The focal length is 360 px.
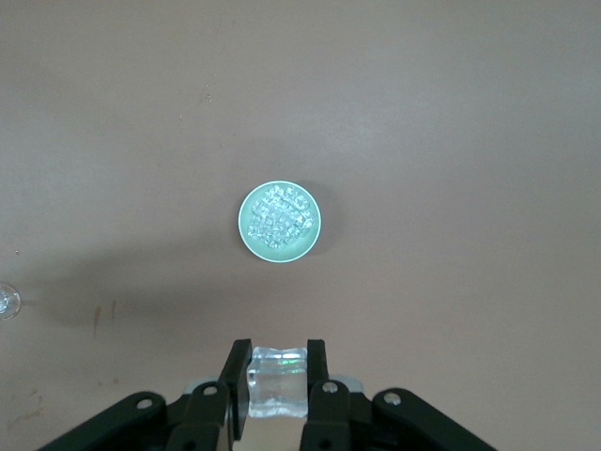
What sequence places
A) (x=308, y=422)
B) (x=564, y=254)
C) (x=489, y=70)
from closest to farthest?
(x=308, y=422)
(x=489, y=70)
(x=564, y=254)

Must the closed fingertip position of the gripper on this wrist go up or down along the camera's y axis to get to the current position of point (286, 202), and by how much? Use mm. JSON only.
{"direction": "up", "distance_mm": 101}

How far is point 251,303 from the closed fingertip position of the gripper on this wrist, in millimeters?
513

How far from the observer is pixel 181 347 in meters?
0.676

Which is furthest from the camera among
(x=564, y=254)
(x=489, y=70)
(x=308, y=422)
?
(x=564, y=254)

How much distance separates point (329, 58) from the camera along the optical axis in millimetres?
600

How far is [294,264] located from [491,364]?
1.386 ft

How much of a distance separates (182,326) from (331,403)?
0.620 metres

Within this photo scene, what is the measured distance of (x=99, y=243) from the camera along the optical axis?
64.5cm

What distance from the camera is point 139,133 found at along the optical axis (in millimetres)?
616

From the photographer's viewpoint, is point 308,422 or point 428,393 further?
point 428,393

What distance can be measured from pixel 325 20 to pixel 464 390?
716mm

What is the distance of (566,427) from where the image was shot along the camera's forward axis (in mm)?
708

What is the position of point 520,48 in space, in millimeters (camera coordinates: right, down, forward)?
(362, -297, 598)

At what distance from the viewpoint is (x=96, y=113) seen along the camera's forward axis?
0.610 meters

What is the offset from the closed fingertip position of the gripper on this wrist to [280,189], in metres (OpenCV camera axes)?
(-0.026, -0.122, 0.441)

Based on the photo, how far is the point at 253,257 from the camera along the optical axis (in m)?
0.651

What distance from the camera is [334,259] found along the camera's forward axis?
65.2 centimetres

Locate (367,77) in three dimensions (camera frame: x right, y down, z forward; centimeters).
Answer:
(10.8, -24.9, 60.4)

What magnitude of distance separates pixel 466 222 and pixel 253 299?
1.332 feet

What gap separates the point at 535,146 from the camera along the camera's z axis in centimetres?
62.3

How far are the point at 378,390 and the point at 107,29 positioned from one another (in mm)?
796

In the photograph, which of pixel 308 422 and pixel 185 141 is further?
pixel 185 141

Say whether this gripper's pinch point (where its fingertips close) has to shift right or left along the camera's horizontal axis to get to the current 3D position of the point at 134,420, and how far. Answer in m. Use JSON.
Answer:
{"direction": "left", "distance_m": 0.036}

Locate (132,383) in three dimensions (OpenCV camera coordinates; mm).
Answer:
(-324, 299, 687)

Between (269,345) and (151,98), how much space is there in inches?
19.00
